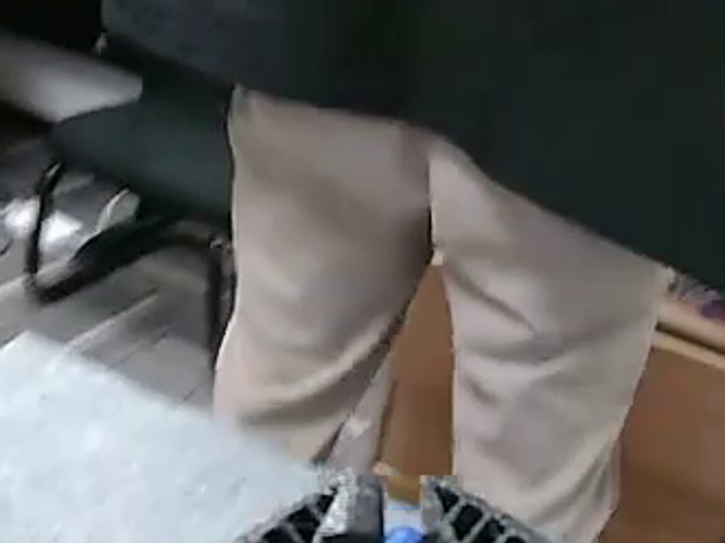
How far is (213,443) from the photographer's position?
0.676 metres

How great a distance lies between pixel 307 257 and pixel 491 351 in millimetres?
166

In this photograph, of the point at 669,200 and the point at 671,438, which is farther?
the point at 671,438

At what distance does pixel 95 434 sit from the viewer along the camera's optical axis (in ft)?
2.212

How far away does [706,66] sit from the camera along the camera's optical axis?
1.732 feet

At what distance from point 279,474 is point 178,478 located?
64mm

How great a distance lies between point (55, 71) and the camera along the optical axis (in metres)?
2.249

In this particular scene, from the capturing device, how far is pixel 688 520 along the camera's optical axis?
1.191 m

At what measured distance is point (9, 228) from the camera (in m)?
2.211

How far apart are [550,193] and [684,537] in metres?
0.774

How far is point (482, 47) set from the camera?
23.12 inches

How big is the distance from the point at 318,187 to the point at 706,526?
727 mm

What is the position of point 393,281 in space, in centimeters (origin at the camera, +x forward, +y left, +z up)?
(82.1, -2.5, -0.8)

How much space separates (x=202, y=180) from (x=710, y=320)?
2.498 ft

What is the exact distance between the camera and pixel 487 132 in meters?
0.610

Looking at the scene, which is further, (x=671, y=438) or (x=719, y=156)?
(x=671, y=438)

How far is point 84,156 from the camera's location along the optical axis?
158.0 centimetres

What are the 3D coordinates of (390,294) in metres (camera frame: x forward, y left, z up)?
(0.832, -0.024, -0.019)

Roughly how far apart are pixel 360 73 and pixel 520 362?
260 millimetres

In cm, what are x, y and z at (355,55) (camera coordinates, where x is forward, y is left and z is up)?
(62.4, 0.4, 13.3)
